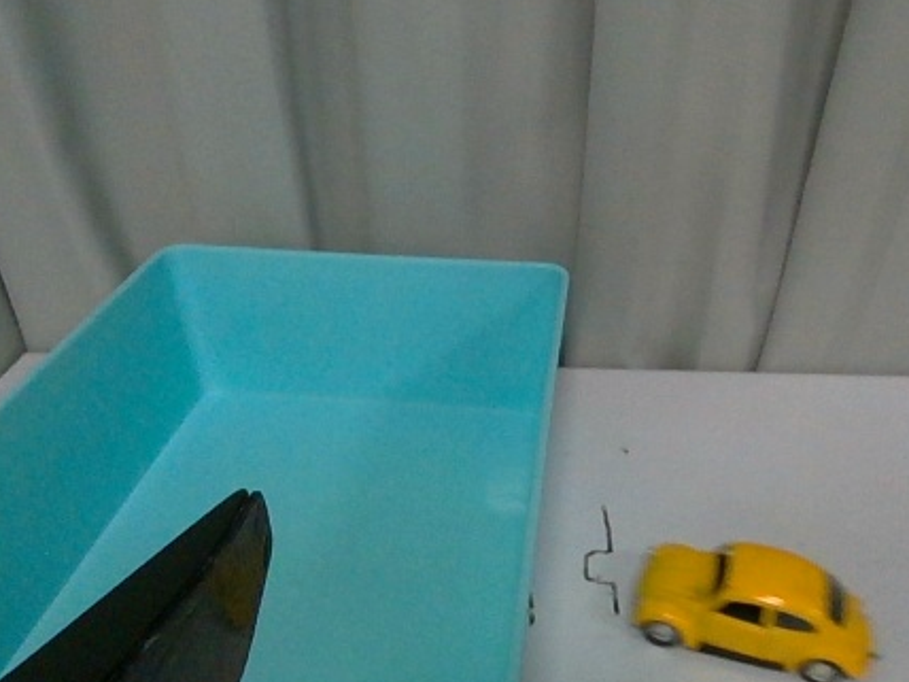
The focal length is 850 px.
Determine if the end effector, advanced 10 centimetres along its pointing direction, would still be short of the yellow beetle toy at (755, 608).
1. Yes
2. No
1. Yes
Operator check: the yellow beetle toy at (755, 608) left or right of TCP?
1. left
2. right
2. right
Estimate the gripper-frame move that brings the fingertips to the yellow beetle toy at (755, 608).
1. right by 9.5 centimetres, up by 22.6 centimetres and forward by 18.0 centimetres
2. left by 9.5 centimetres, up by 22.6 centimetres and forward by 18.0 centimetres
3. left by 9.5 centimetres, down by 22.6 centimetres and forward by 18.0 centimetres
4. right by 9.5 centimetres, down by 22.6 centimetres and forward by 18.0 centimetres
4. right by 9.5 centimetres, down by 22.6 centimetres and forward by 18.0 centimetres
